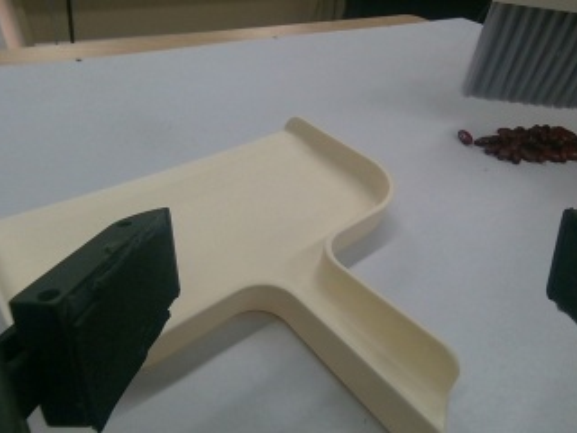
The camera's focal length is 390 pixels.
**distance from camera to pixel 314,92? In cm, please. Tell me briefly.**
From the viewpoint of this photo, pixel 314,92 is 32.8 centimetres away.

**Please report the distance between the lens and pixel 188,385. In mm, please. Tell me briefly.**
From the viewpoint of this photo, pixel 188,385 is 131 millimetres away.

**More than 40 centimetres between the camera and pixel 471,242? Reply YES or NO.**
NO

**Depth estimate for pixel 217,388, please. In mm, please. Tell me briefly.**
Pixel 217,388 is at a depth of 131 millimetres.

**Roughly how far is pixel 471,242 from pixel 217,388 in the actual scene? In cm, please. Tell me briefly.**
The distance separating pixel 471,242 and pixel 217,388 is roughly 14.3 centimetres.

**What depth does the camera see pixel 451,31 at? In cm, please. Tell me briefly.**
The estimated depth of pixel 451,31 from the camera is 55.7 centimetres.

